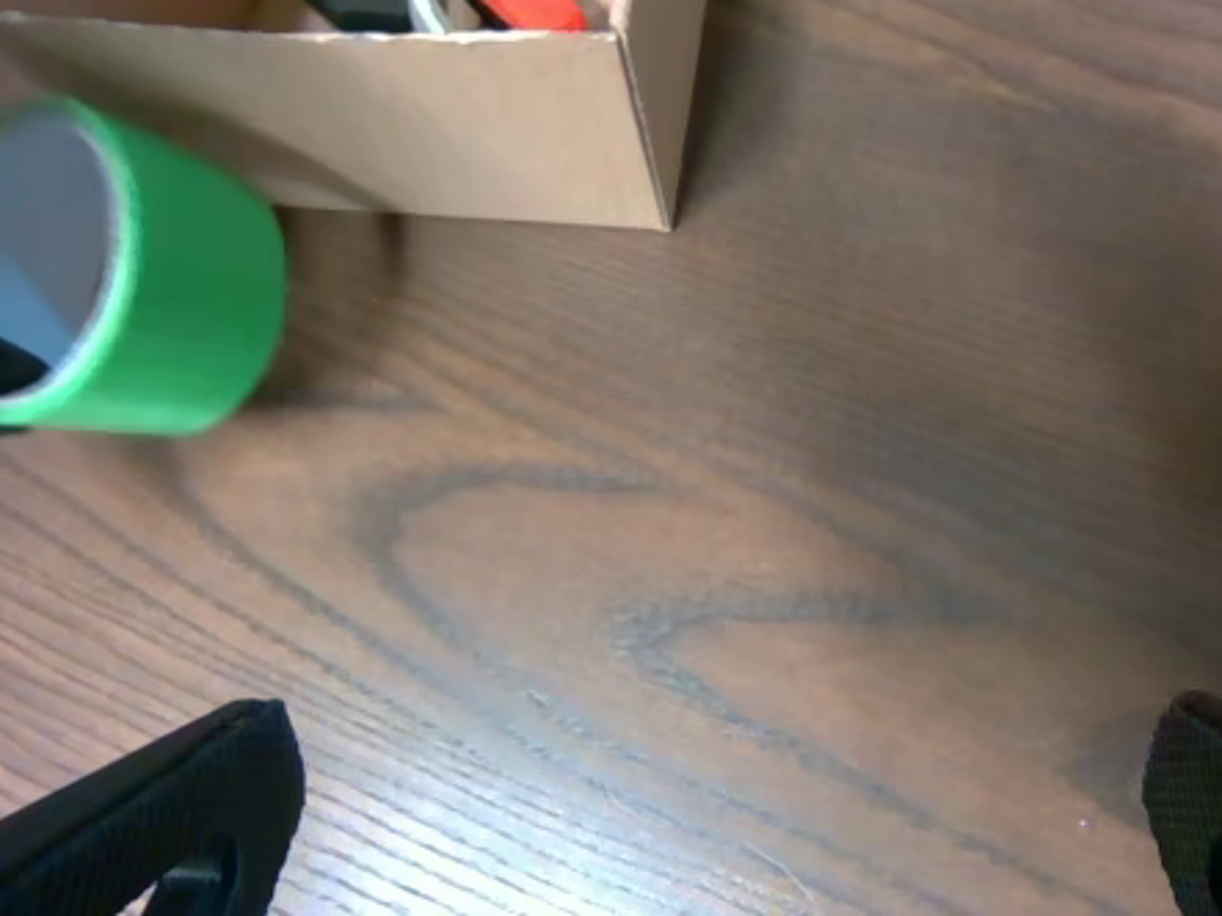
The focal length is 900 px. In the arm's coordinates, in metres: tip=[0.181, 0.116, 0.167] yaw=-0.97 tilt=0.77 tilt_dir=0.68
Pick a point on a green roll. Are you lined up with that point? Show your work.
Green roll: at (97, 244)
Spot straight below the gripper: (765, 754)
Offset right in the image: about -0.173 m
Offset up in the image: about 0.127 m
Image right, in the arm's axes = (cos(yaw), sin(yaw)) = (cos(-0.97), sin(-0.97)) = (0.565, -0.825)
Image up, in the arm's axes = (-sin(yaw), cos(yaw)) = (0.825, 0.565)
Move = offset right * image right + offset up * image up = -0.173 * (0.565, -0.825) + 0.127 * (0.825, 0.565) = (0.007, 0.214) m
Goal = tip + move = (0.181, 0.116) + (0.007, 0.214) = (0.188, 0.330) m
Length of the move = sqrt(0.007^2 + 0.214^2) = 0.214 m
Lined up (within 0.02 m)? 0.214 >= 0.02, so no
